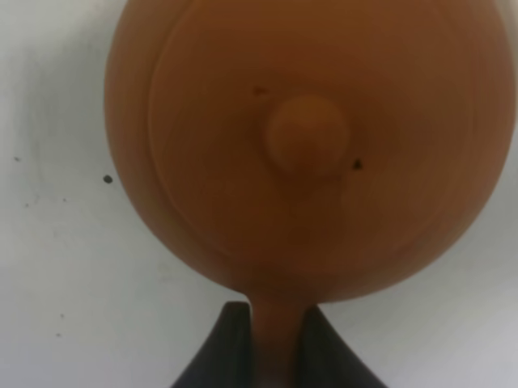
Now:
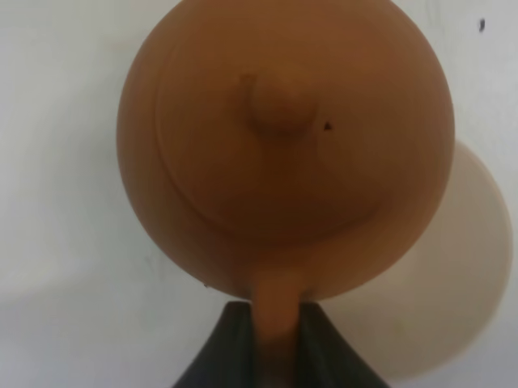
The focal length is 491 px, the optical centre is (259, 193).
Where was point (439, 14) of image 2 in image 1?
out of view
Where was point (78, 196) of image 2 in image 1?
out of view
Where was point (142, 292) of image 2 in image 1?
[32, 237]
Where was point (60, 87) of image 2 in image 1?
out of view
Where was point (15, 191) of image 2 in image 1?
out of view
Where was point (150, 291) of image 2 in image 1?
[42, 234]
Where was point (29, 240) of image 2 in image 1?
out of view
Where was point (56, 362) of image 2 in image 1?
out of view
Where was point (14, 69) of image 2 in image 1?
out of view
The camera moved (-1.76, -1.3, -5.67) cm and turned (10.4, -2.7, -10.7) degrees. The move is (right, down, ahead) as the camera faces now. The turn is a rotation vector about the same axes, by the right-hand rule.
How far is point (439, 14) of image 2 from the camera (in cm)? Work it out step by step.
Match in image 1: out of view, so can't triangulate
Depth ≈ 17.0 cm
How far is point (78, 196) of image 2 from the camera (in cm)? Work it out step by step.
Match in image 1: out of view, so can't triangulate
Depth ≈ 20.1 cm
